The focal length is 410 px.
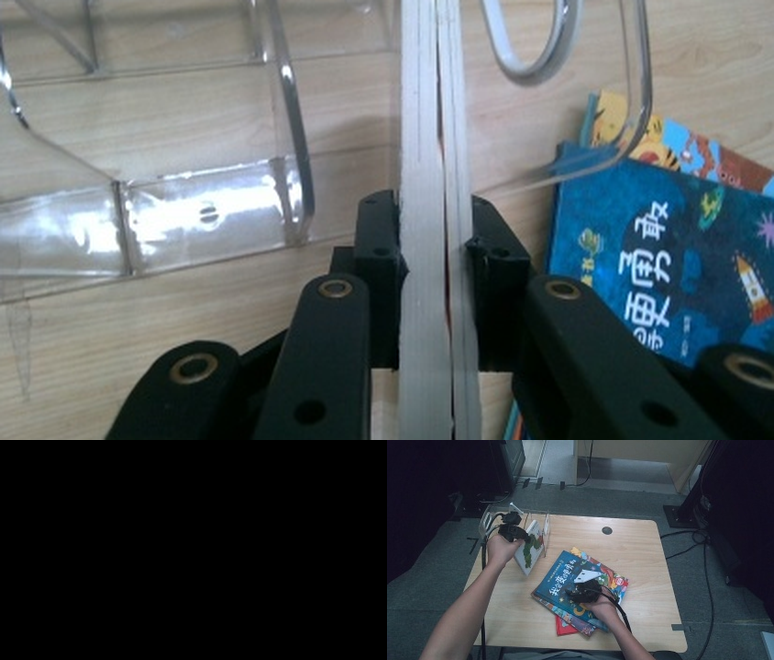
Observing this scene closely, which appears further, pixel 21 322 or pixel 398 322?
pixel 21 322

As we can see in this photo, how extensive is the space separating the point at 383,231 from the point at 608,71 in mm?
247

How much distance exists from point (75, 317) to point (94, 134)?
8.8cm

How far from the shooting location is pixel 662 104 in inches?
11.04

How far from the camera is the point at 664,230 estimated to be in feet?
0.766

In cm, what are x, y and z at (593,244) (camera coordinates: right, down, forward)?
(11.2, 1.4, 22.1)

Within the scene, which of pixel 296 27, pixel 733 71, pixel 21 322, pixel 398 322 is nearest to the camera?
pixel 398 322

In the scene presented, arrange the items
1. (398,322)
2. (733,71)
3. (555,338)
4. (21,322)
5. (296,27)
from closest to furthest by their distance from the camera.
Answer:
(555,338), (398,322), (21,322), (296,27), (733,71)

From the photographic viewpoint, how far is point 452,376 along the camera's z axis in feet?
0.270

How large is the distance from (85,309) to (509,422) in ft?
0.723

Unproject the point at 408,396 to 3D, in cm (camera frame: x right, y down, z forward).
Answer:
(0.4, 3.4, 8.0)

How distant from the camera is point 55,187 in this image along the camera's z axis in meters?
0.191

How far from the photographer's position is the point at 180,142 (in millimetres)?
206

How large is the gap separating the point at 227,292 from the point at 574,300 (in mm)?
176

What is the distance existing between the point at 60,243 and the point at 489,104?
0.240 m

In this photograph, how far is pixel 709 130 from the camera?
0.288m

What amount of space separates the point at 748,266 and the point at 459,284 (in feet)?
0.838

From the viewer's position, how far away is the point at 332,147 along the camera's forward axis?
22.4 cm

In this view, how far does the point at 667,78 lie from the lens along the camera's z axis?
0.932 ft

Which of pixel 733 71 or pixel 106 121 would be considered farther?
pixel 733 71

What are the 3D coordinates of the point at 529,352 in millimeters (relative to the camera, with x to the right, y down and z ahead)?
(26, 24, 74)

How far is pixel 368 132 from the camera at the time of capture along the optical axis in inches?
9.04

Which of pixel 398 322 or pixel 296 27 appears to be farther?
pixel 296 27
